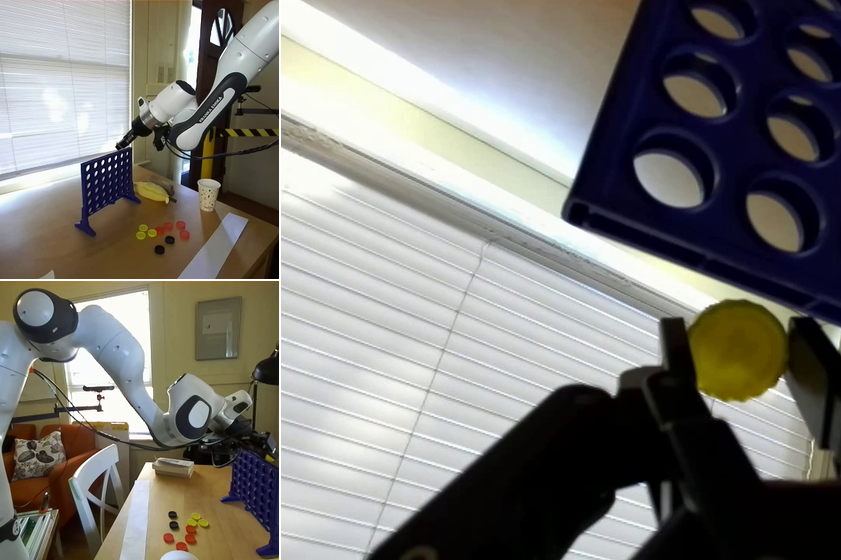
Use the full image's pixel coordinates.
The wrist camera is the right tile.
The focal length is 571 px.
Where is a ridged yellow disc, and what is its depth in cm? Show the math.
Pixel: (738, 354)
Edge pixels: (730, 299), (748, 399)
Size in the image = √((748 - 730)² + (399 - 299)²) = 102 px
Physical size ≈ 2.8 cm
Distance = focal length × physical size / size in the image = 571 × 2.8 / 102 = 15.7 cm
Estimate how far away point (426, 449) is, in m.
0.541
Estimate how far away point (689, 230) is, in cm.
15.3
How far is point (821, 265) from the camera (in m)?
0.161
